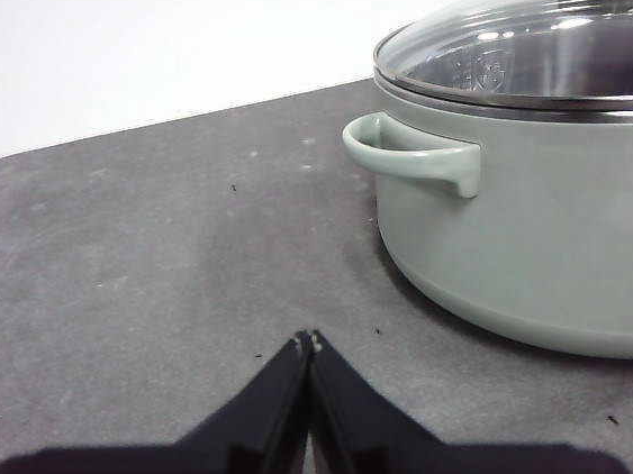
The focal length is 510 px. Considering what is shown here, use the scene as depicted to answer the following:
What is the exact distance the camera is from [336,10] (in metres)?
0.729

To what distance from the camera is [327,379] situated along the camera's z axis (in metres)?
0.101

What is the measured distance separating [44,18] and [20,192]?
233 millimetres

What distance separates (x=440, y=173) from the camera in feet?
0.724

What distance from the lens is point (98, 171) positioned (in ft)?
2.012

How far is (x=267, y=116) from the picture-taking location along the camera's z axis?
2.265 feet

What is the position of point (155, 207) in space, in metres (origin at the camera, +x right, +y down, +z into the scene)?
(-0.159, -0.029, 0.502)

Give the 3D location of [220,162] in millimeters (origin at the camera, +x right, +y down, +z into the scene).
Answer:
(-108, -84, 575)

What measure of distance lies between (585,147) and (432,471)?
0.176 meters

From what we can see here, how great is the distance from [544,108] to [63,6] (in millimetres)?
653

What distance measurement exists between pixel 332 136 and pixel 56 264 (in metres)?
0.317

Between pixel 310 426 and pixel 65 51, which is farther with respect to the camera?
pixel 65 51

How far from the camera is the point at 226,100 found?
0.754m

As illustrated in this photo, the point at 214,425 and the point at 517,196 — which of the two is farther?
the point at 517,196

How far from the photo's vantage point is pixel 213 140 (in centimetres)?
64.2

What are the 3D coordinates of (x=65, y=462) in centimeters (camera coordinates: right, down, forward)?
(-2.7, 2.4, 5.5)

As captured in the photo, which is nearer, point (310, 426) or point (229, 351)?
point (310, 426)

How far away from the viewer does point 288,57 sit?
746mm

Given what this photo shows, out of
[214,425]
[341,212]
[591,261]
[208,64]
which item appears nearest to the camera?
[214,425]

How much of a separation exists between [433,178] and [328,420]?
154 millimetres

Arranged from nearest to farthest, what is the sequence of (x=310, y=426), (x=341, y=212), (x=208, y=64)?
(x=310, y=426) < (x=341, y=212) < (x=208, y=64)

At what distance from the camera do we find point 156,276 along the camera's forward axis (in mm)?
394

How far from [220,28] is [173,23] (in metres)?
0.062
